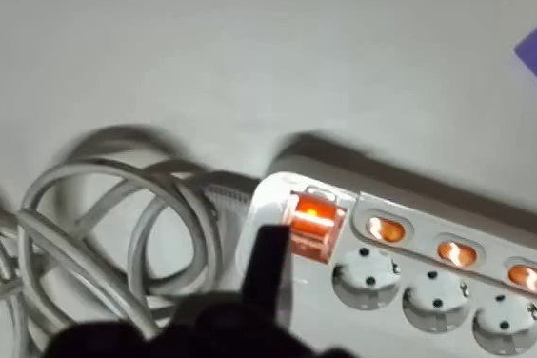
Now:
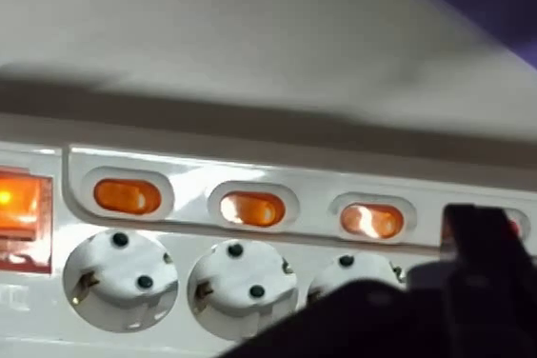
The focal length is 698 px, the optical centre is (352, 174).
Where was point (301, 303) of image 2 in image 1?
[470, 316]
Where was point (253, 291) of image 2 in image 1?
[435, 302]
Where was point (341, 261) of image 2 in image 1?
[497, 297]
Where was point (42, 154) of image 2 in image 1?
[345, 194]
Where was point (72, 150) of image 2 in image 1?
[362, 196]
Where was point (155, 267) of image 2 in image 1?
[380, 273]
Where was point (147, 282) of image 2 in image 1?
[371, 281]
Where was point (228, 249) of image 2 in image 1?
[428, 273]
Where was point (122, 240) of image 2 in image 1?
[365, 252]
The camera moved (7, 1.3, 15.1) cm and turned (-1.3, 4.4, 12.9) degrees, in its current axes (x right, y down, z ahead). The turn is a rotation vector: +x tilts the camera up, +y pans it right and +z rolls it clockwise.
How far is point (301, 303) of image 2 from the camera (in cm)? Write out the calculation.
Same point in image 1: (470, 316)
Lens distortion: small
Without the rotation = (470, 316) rotated by (1.3, -4.4, -12.9) degrees = (442, 275)
Parallax in x = 442 − 301 = 141 px
Pixels from centre = 442 − 352 = 90 px
Depth = (focal length × move right − pixels from centre × move ahead) ÷ parallax = (698 × 7 − 90 × 15.1) ÷ 141 = (4886 − 1359) ÷ 141 = 3527 ÷ 141 = 25.0 cm
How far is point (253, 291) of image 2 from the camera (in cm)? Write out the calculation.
Same point in image 1: (435, 302)
Lens distortion: small
Without the rotation = (435, 302) rotated by (1.3, -4.4, -12.9) degrees = (406, 269)
Parallax in x = 406 − 253 = 153 px
Pixels from centre = 406 − 352 = 54 px
Depth = (focal length × move right − pixels from centre × move ahead) ÷ parallax = (698 × 7 − 54 × 15.1) ÷ 153 = (4886 − 815.4) ÷ 153 = 4070.6 ÷ 153 = 26.6 cm
